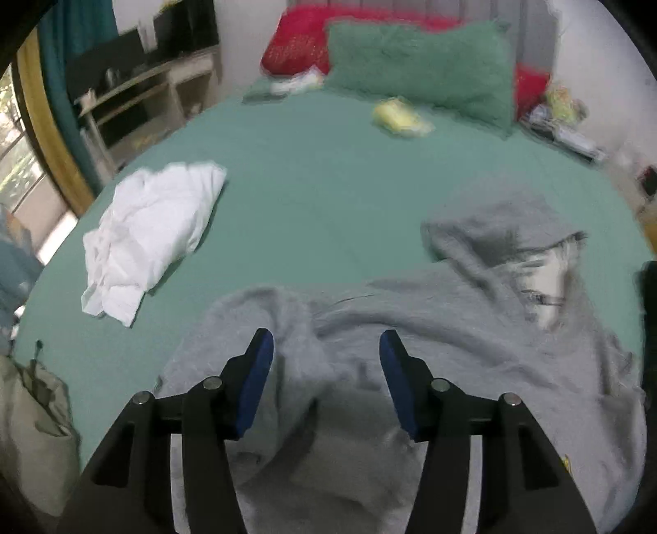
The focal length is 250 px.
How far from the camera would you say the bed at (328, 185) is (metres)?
around 0.316 m
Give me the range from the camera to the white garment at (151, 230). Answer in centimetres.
around 23.6 cm
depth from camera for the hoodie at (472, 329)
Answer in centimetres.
around 17.8 cm
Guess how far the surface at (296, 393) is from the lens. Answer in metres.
around 0.149 m
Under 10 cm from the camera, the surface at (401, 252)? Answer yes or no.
no
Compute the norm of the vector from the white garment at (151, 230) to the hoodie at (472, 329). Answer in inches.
around 13.3 in
